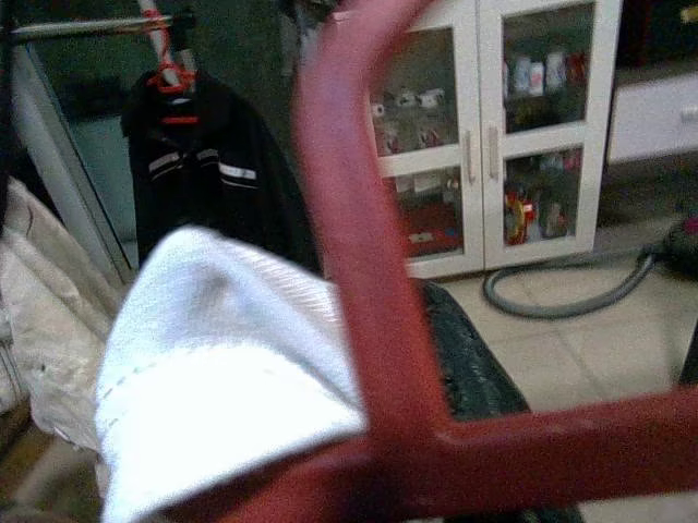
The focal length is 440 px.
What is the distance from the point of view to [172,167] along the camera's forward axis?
30.60 inches

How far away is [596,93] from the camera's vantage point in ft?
3.97

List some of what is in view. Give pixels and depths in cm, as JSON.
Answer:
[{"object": "black jacket", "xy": [201, 173], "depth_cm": 77.1}]

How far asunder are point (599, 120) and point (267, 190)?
1.01 meters

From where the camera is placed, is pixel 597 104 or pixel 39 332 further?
pixel 597 104

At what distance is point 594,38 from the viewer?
1.16 m

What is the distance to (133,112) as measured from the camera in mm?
770

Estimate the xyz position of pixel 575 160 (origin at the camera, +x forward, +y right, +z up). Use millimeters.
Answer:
(1308, 667, 284)

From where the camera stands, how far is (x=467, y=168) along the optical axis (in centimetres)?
133.0

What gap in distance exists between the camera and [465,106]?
126.3 cm

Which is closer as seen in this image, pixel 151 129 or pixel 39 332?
pixel 39 332

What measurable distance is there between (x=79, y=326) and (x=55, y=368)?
0.184 feet

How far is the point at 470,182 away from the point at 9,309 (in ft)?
3.87

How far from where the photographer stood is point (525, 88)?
4.269ft

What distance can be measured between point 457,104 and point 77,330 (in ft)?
3.65

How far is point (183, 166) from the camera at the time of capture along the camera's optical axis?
0.77 metres

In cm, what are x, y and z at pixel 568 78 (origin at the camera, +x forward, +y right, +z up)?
(126.5, 62.7, 51.0)
